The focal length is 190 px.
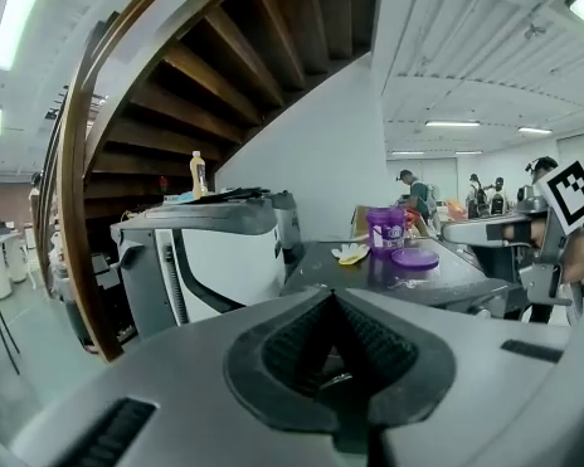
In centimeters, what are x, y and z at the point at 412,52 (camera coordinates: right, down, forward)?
(120.1, -190.8, 118.5)

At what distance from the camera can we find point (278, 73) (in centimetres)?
121.8

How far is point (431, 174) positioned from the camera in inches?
141.93

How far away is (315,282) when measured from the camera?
0.542 metres

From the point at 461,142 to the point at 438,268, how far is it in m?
4.602

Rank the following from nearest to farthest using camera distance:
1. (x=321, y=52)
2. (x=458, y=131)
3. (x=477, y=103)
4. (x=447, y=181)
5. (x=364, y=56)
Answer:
(x=321, y=52), (x=364, y=56), (x=477, y=103), (x=458, y=131), (x=447, y=181)

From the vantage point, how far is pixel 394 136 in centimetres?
334.0

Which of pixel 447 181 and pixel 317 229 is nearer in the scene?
pixel 317 229

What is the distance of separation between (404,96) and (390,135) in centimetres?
123.7

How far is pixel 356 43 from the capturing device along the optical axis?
117.5 centimetres

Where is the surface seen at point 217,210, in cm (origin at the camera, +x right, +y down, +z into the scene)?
(-26.4, -7.4, 66.9)

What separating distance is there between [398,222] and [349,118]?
134.6 cm

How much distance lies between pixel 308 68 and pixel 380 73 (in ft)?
2.749

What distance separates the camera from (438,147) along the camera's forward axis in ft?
10.225

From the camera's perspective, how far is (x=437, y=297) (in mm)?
357

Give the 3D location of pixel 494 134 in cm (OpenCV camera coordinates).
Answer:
(473.8, -220.7, 253.5)

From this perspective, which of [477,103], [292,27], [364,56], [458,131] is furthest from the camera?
[458,131]

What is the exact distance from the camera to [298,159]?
169.2 cm

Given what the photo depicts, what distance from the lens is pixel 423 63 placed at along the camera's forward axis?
52.25 inches

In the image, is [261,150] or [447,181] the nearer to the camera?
[261,150]

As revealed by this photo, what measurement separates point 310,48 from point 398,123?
324.3 cm

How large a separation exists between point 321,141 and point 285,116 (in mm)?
440
